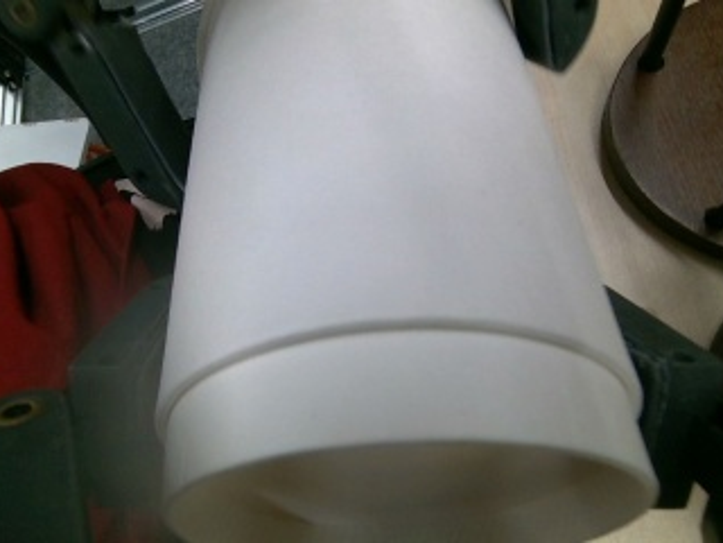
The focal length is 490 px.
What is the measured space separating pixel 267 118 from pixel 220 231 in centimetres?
1.7

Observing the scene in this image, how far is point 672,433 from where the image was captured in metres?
0.068

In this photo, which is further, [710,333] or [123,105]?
[710,333]

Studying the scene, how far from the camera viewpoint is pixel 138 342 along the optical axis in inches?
2.66

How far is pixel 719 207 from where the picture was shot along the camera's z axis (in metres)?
0.164

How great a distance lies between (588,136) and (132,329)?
0.617ft

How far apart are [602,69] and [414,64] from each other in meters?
0.173

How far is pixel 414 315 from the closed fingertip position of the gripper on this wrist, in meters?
0.064

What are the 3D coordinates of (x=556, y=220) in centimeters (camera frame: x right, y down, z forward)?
(2.5, -0.7, 6.5)

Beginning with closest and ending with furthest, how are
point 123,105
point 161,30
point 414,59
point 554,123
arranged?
point 414,59 < point 123,105 < point 554,123 < point 161,30

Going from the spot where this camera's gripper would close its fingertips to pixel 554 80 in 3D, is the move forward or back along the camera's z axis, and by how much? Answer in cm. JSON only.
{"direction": "forward", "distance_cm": 9.6}

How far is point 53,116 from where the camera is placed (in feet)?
3.906

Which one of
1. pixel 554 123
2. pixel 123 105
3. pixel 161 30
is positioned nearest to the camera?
pixel 123 105

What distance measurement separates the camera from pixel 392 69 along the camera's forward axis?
0.221 ft

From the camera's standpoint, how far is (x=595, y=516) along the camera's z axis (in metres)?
0.065

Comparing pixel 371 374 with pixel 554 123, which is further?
pixel 554 123

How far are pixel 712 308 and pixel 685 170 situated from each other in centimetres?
4.8

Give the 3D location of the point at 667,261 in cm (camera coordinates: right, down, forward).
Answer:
(10.7, -0.4, 17.9)

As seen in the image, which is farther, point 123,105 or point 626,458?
point 123,105

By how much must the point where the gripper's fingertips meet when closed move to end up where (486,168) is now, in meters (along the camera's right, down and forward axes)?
(0.015, -0.019, -0.051)

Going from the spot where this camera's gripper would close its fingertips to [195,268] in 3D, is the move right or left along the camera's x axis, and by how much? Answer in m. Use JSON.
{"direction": "left", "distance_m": 0.022}

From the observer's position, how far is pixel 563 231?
0.212ft

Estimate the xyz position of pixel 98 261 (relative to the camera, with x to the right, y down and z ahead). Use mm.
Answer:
(-150, -6, 269)

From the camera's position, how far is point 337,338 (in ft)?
0.160

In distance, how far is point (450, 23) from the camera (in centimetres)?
7.5

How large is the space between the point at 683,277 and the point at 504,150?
0.479 ft

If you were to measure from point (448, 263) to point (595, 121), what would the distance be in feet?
0.587
